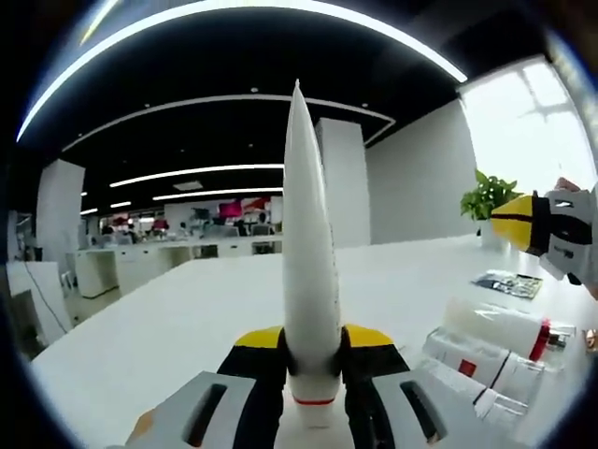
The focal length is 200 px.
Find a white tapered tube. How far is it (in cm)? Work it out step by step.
Pixel: (312, 312)
Edge pixels: (283, 254), (333, 253)
Apparent size = sqrt((333 - 283)**2 + (254 - 253)**2) = 50 px
Real size ~ 2.1 cm
Distance = focal length * real size / apparent size = 200 * 2.1 / 50 = 8.4 cm
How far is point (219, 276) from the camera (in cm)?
52.3
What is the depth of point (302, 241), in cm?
8.3
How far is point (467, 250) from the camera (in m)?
0.66
